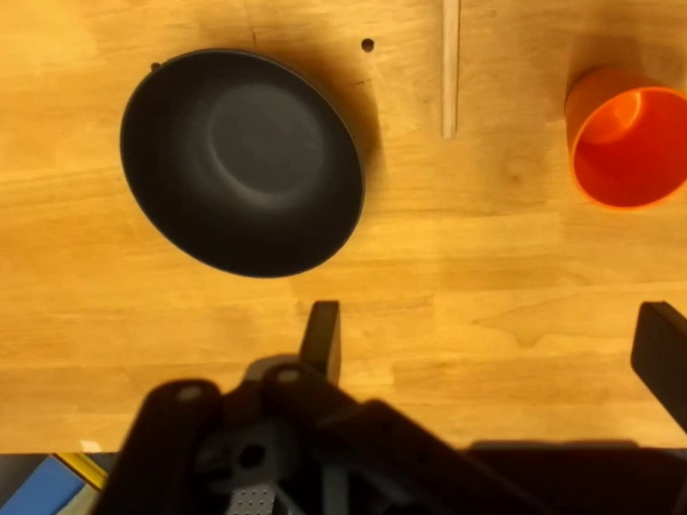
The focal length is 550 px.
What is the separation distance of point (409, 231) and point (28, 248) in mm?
371

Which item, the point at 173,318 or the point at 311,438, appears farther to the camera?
the point at 173,318

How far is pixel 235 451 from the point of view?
113mm

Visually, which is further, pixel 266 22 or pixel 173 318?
pixel 173 318

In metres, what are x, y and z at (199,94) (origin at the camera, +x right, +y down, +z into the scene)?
(-0.106, -0.121, 0.419)

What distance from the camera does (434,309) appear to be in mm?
518

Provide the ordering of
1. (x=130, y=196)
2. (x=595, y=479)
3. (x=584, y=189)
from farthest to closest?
(x=130, y=196) > (x=584, y=189) > (x=595, y=479)

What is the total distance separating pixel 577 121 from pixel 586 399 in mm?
337

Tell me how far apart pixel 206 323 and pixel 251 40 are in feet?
0.955

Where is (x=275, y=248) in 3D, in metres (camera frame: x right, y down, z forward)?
(-0.056, -0.008, 0.463)

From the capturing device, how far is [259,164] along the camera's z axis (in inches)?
18.03

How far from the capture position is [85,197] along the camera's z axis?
1.686ft

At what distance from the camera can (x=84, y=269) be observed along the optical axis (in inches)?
22.18

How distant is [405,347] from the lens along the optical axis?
1.805 feet

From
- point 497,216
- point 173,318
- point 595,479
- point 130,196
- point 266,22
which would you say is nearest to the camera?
point 595,479

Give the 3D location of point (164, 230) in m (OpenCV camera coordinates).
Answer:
(-0.140, -0.021, 0.447)

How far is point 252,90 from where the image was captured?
0.423m

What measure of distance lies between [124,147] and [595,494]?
40.4cm

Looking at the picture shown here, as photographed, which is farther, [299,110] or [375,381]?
[375,381]

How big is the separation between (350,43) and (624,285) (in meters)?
0.310

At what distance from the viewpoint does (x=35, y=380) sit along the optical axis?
0.678 m

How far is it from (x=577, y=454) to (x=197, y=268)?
483 mm

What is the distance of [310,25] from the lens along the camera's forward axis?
393 mm
